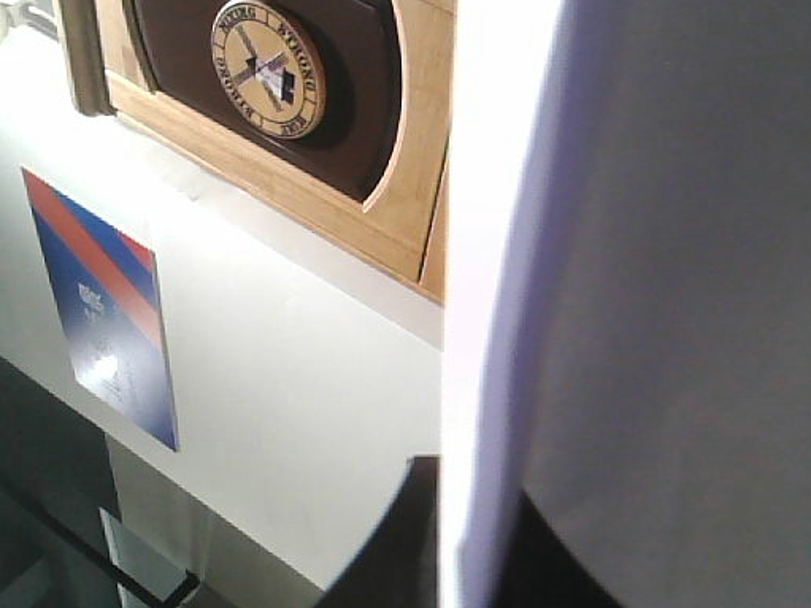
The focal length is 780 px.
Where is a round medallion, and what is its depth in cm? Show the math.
Position in the image: (269, 65)
Edge pixels: (217, 16), (319, 118)
Apparent size = √((319 - 217)² + (118 - 16)²) = 144 px
Actual size ≈ 16.0 cm
Depth = focal length × actual size / apparent size = 780 × 16.0 / 144 = 86.7 cm
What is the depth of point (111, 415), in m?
1.699
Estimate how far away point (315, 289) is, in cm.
107.8
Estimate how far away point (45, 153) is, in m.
1.250
